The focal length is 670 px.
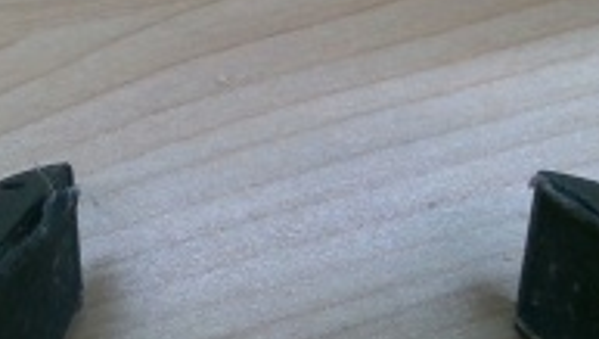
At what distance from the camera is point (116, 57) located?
125 millimetres

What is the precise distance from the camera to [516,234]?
0.376 ft

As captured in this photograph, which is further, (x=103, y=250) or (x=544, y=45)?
(x=544, y=45)

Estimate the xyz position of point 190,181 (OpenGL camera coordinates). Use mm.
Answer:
(-19, -2, -114)

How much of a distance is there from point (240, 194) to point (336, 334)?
0.028 m

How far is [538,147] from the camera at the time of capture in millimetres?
123

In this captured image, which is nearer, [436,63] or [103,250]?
[103,250]

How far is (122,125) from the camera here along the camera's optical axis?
0.387 feet

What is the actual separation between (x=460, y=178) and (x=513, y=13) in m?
0.041

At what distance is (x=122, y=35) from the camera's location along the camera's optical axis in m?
0.128

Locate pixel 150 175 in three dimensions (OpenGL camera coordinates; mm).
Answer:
(-26, -1, -113)

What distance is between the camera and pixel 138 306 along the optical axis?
102 mm

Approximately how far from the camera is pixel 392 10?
137 millimetres

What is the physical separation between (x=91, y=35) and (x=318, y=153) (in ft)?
0.164

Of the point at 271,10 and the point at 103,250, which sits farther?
the point at 271,10

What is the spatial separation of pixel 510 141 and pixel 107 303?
7.5cm

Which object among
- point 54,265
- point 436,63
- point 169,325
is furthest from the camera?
point 436,63

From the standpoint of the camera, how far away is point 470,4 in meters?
0.139

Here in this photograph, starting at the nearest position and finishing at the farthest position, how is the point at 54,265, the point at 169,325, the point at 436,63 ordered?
the point at 54,265 → the point at 169,325 → the point at 436,63

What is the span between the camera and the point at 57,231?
79 millimetres

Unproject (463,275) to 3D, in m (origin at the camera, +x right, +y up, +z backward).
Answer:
(0.026, -0.017, -0.110)

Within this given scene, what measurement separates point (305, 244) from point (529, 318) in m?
0.036
